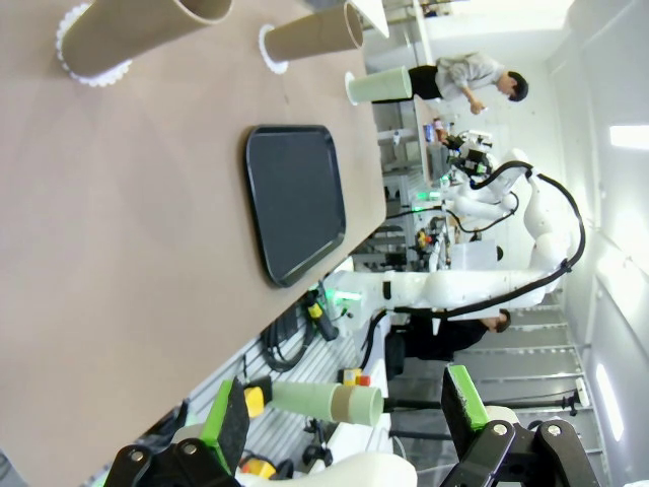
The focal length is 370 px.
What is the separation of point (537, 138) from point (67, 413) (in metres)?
5.46

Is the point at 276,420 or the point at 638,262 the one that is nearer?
the point at 276,420

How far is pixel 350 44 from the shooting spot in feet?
1.74

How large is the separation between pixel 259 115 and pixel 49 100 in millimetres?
355

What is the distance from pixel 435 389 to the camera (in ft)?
12.72

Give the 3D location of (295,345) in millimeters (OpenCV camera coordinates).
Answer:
(-71, 244, 927)

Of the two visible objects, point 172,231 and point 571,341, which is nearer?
point 172,231

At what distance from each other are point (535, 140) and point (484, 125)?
77.2 centimetres

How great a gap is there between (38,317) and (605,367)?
4484 millimetres

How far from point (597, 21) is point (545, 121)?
1918mm

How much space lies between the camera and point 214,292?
0.46 metres

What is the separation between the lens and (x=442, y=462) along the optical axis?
268.4 centimetres

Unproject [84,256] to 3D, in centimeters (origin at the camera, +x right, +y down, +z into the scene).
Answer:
(-22.2, 0.6, 29.5)

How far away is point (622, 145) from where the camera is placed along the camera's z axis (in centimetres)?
260.9

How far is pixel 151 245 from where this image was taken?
0.37 meters

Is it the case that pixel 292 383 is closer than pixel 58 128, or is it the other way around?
pixel 58 128

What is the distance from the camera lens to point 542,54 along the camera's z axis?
372.0 centimetres

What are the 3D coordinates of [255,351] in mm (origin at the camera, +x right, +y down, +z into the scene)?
(-147, 218, 767)

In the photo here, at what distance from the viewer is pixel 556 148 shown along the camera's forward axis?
426.7cm

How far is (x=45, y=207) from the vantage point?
25.5 cm

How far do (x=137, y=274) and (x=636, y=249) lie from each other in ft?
12.38

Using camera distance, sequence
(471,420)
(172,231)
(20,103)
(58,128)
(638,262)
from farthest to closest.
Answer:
(638,262) > (172,231) > (58,128) > (20,103) > (471,420)

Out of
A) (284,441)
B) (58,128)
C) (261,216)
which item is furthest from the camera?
(284,441)
